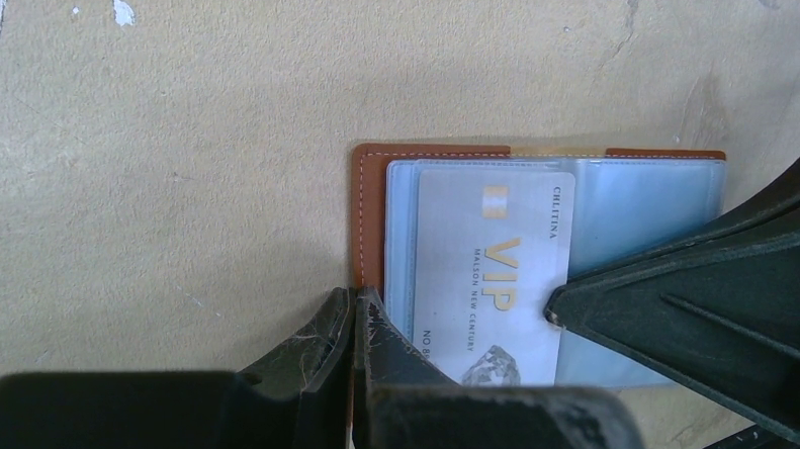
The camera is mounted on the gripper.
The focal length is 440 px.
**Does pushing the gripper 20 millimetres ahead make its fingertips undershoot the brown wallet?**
Yes

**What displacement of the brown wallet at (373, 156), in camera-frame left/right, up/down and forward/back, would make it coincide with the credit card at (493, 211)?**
Right by 41 millimetres; down by 19 millimetres; forward by 4 millimetres

